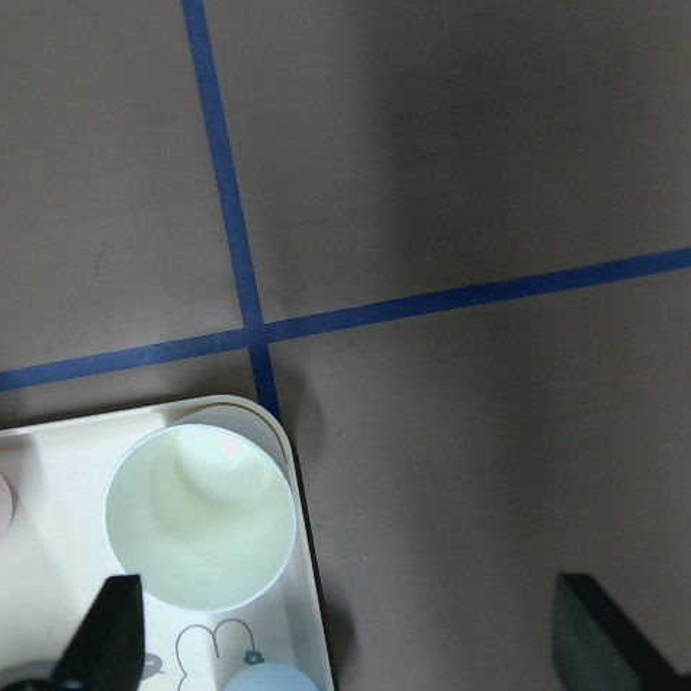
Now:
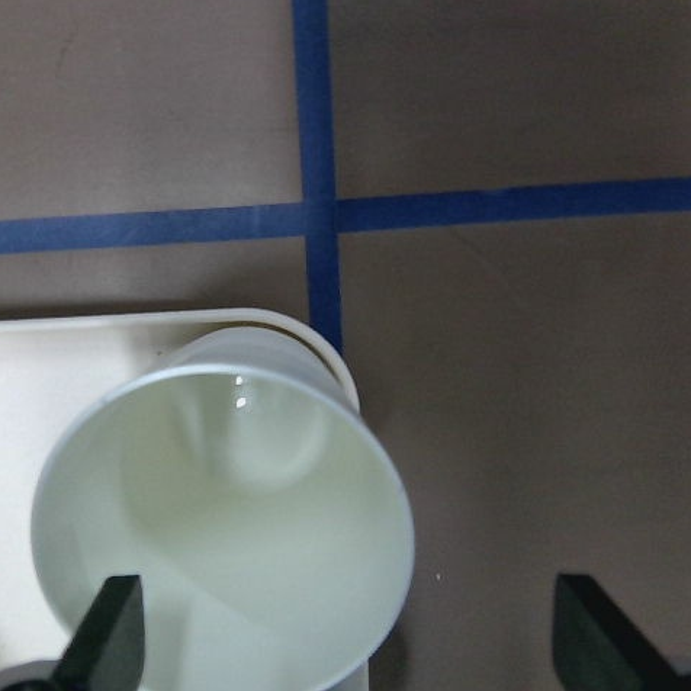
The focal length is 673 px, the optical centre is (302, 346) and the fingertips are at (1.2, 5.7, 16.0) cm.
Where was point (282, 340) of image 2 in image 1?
[239, 411]
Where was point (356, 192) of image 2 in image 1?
[275, 317]
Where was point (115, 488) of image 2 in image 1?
[145, 507]
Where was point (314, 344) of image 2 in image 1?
[259, 413]
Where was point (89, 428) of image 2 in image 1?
[125, 470]
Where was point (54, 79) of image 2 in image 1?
[94, 277]
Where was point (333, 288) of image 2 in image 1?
[269, 377]
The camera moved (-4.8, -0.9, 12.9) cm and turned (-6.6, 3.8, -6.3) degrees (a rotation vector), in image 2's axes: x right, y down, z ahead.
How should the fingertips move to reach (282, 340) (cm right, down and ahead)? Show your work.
In image 1: (239, 411)
Lens distortion: small
Without the rotation = (239, 411) rotated by (6.6, -3.8, 6.3) degrees = (191, 324)
Disparity in x = 191 − 282 = -91 px
Pixels from centre = 191 − 302 = -111 px
Depth = (focal length × move right − pixels from centre × move ahead) / disparity = (673 × (-4.8) − (-111) × 12.9) / (-91) = (-3230.4 − (-1431.9)) / (-91) = -1798.5 / (-91) = 19.8 cm
Right of the camera = (x − centre x) × depth / focal length = (282 − 302) × 19.8 / 673 = -0.6 cm
Down from the camera = (y − centre y) × depth / focal length = (340 − 346) × 19.8 / 673 = -0.2 cm
Offset = (right, down, depth) − fingertips = (-0.6, -0.2, 19.8) − (1.2, 5.7, 16.0) = (-1.8, -5.9, 3.8) cm
Between the fingers? no
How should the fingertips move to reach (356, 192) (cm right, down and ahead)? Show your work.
In image 1: (275, 317)
Lens distortion: small
Without the rotation = (275, 317) rotated by (6.6, -3.8, 6.3) degrees = (237, 233)
Disparity in x = 237 − 356 = -119 px
Pixels from centre = 237 − 302 = -65 px
Depth = (focal length × move right − pixels from centre × move ahead) / disparity = (673 × (-4.8) − (-65) × 12.9) / (-119) = (-3230.4 − (-838.5)) / (-119) = -2391.9 / (-119) = 20.1 cm
Right of the camera = (x − centre x) × depth / focal length = (356 − 302) × 20.1 / 673 = 1.6 cm
Down from the camera = (y − centre y) × depth / focal length = (192 − 346) × 20.1 / 673 = -4.6 cm
Offset = (right, down, depth) − fingertips = (1.6, -4.6, 20.1) − (1.2, 5.7, 16.0) = (0.4, -10.3, 4.1) cm
Between the fingers? no
